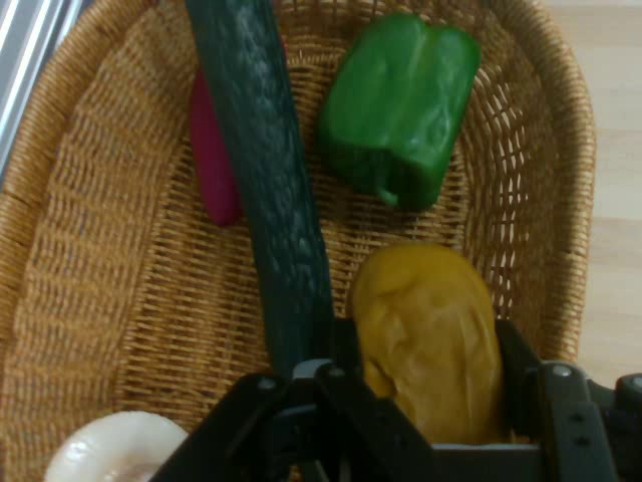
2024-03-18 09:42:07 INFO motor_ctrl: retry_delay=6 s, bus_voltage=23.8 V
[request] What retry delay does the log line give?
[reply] 6 seconds
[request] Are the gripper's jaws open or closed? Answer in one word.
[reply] Open
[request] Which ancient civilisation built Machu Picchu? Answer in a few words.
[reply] The Inca
[request] The point at 297,46 or the point at 508,264: which one is farther away from the camera?
[reply] The point at 297,46, it's more distant.
[request] What depth does the camera see the yellow-ochre rounded vegetable at 428,336 at?
[reply] The camera is 0.160 m from the yellow-ochre rounded vegetable at 428,336.
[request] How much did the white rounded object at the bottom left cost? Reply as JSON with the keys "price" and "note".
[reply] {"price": null, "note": "The photo doesn't show what it cost, so I can't tell."}
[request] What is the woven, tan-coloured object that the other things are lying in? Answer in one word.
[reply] Basket
